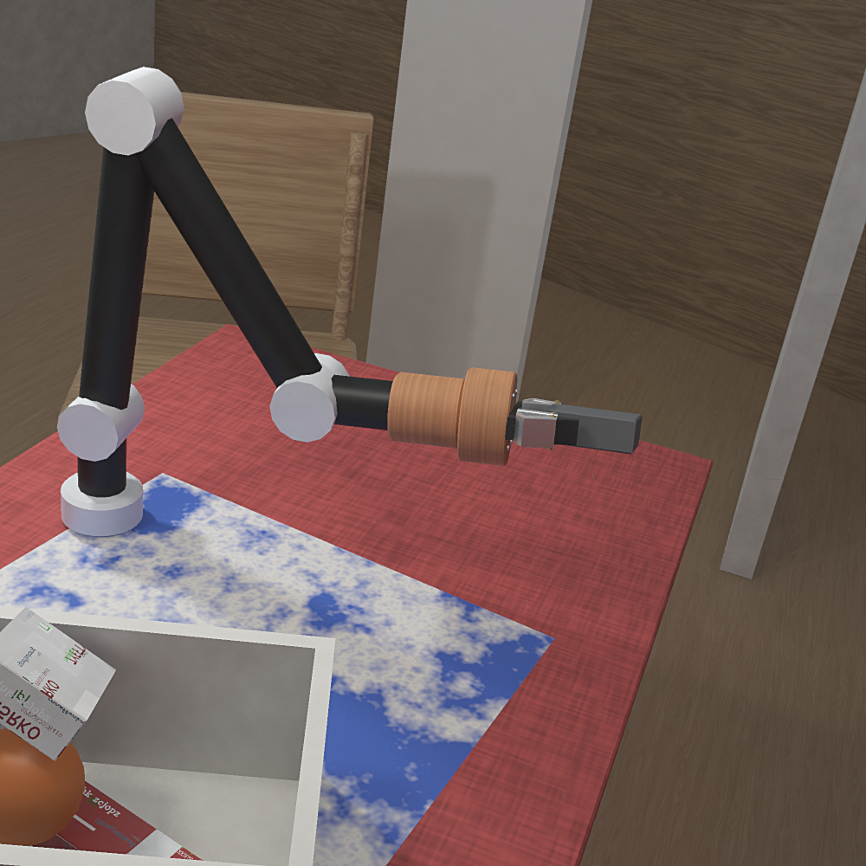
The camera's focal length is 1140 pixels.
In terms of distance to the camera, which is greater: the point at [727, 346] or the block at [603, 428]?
point at [727, 346]
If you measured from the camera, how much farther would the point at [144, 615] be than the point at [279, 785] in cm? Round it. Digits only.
15
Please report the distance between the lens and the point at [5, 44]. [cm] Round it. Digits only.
422
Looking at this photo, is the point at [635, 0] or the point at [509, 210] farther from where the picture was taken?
point at [635, 0]
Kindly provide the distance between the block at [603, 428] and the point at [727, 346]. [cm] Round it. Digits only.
267
